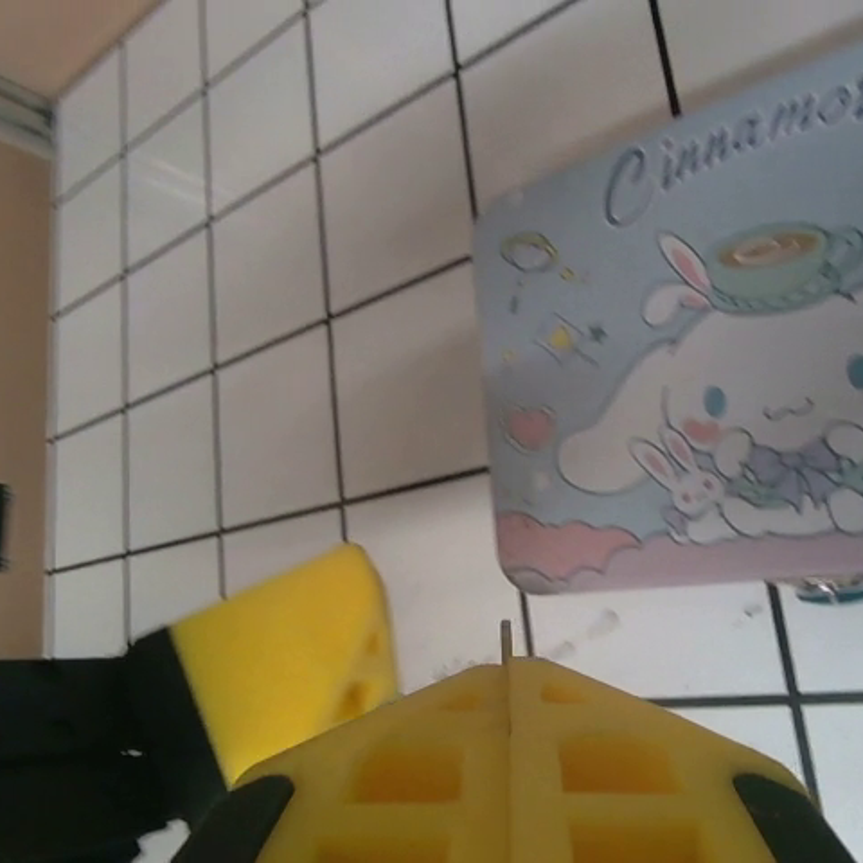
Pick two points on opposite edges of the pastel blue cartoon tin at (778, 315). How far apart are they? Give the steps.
Actual size ≈ 12.8 cm
Edge pixels: (769, 84), (789, 580)
Apparent size = √((789 − 769)² + (580 − 84)²) = 496 px
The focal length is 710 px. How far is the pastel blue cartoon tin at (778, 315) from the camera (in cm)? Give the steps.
Distance = focal length × actual size ÷ apparent size = 710 × 12.8 ÷ 496 = 18.3 cm
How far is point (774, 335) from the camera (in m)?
0.179
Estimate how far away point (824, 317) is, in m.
0.172
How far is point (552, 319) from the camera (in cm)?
21.5
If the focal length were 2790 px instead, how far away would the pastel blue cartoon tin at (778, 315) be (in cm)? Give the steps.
Distance = focal length × actual size ÷ apparent size = 2790 × 12.8 ÷ 496 = 72.0 cm
